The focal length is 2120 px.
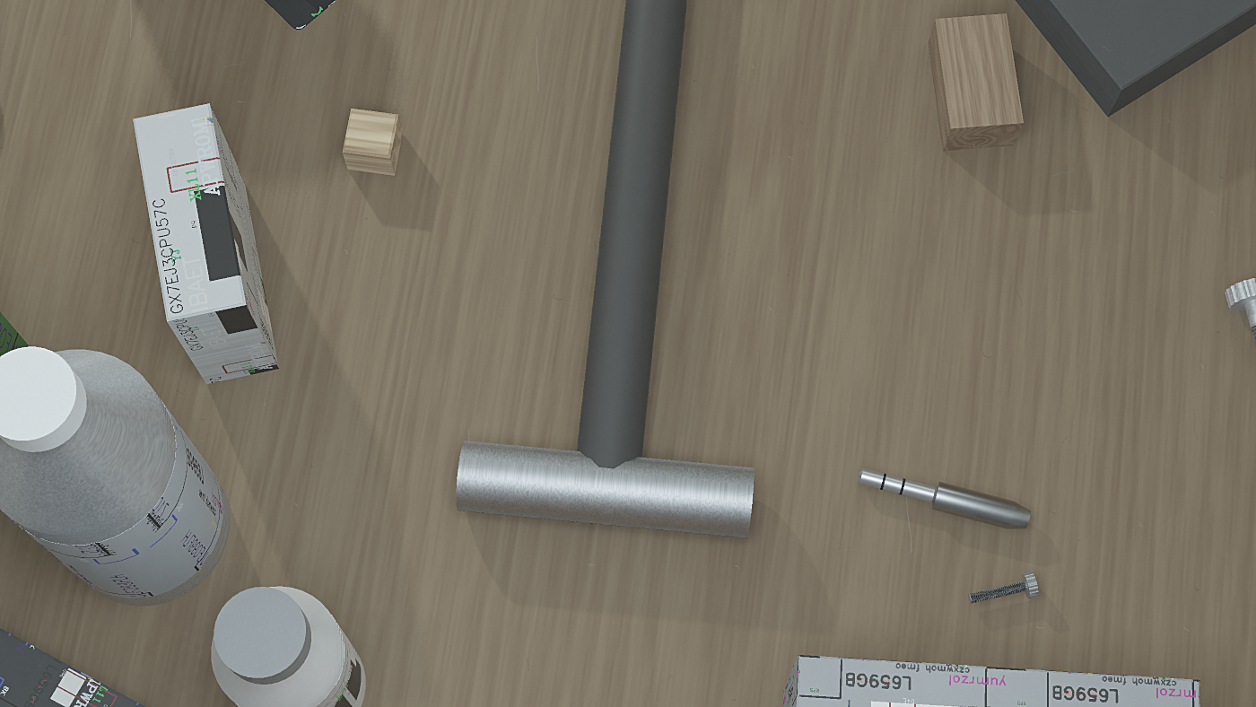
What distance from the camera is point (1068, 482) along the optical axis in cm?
81.7

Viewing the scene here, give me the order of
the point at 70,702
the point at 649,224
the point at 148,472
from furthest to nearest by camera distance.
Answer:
the point at 649,224 > the point at 70,702 > the point at 148,472

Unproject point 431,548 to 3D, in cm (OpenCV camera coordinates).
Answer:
(-7.5, 7.4, 80.9)

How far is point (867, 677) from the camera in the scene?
718 mm

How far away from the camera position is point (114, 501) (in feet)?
2.251

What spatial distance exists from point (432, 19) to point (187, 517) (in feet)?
0.812

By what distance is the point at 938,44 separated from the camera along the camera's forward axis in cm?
85.0

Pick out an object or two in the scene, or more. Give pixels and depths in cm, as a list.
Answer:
- plug (953, 500): 80.4 cm
- hammer (621, 337): 80.8 cm

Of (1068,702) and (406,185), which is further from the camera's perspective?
(406,185)

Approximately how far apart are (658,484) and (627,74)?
170mm

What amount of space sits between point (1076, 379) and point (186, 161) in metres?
0.350

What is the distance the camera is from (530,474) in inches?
31.13

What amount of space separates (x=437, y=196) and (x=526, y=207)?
0.036m

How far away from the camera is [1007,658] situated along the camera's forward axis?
79.6cm

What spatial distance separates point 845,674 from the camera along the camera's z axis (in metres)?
0.719

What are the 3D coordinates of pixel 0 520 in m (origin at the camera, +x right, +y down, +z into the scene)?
(-0.240, 0.064, 0.812)

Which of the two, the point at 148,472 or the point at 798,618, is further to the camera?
the point at 798,618

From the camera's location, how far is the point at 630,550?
809mm
